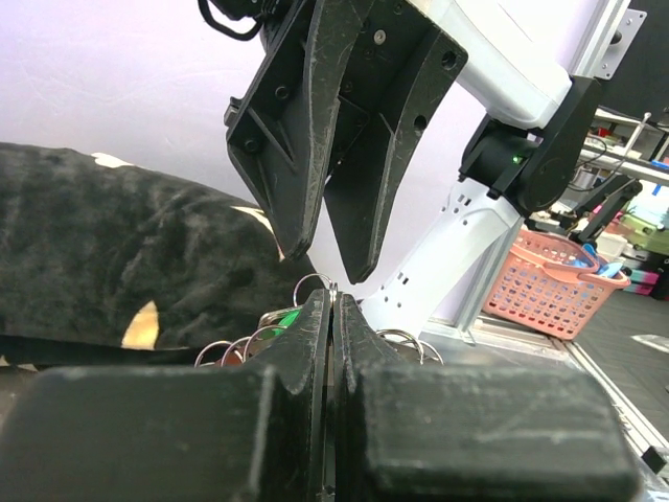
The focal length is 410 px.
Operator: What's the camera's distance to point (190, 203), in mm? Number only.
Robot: 480
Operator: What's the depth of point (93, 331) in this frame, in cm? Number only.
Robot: 40.8
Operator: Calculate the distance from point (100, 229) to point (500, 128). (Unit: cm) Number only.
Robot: 42.5
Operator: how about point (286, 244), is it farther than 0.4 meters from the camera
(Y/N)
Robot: N
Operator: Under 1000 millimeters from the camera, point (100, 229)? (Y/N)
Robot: Y
